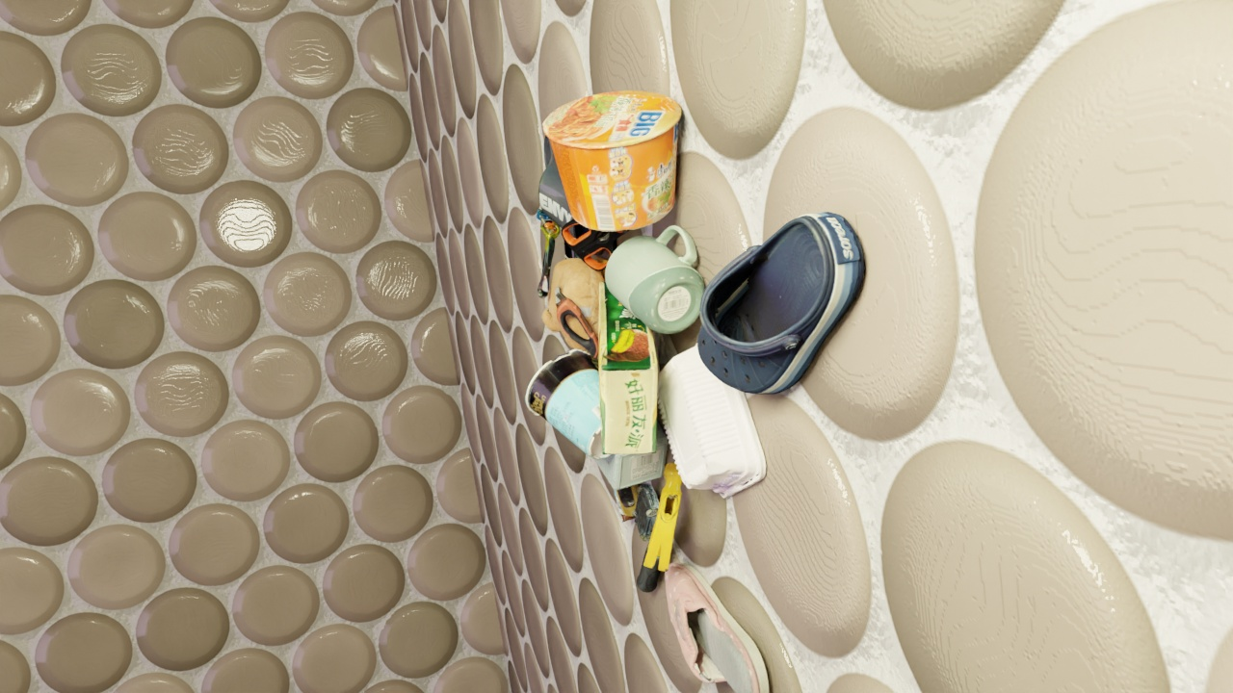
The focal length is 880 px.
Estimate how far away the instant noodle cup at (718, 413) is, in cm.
98.9
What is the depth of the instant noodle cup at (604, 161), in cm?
98.4
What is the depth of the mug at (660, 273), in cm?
100.0
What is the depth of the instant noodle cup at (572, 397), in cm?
115.1
